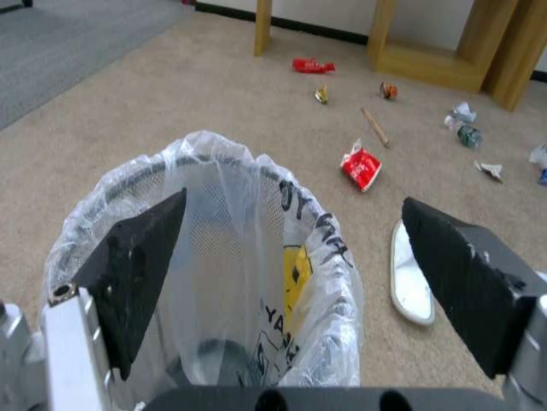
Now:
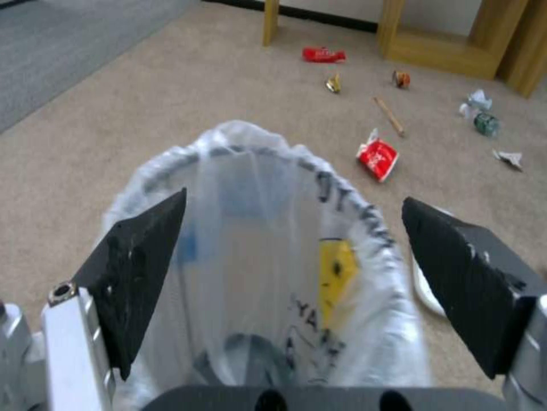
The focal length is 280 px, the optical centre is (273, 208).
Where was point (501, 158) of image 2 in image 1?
[482, 170]
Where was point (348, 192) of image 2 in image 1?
[308, 200]
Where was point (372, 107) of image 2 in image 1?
[359, 118]
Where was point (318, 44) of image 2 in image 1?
[309, 55]
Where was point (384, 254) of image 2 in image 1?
[334, 261]
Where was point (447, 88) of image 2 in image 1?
[433, 100]
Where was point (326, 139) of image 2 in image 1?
[311, 149]
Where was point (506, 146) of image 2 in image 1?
[487, 158]
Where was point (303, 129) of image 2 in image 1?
[289, 139]
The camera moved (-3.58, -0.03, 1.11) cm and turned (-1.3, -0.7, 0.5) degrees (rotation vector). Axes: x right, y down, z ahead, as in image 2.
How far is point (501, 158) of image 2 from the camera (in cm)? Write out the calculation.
In image 1: (482, 170)
Lens distortion: small, but non-square pixels can throw off triangulation
Depth ≈ 94.4 cm
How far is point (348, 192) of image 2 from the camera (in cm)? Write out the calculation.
In image 1: (308, 200)
Lens distortion: small
With the camera's turn undone = (308, 200) rotated by (1.3, 0.7, -0.5) degrees = (311, 193)
Shift in x = 311 - 348 = -37 px
Pixels from centre = 311 - 273 = 38 px
Depth = (focal length * move right - pixels from centre * move ahead) / shift = (280 * (-3.58) - 38 * 1.11) / (-37) = (-1002.4 - 42.18) / (-37) = -1044.58 / (-37) = 28.2 cm
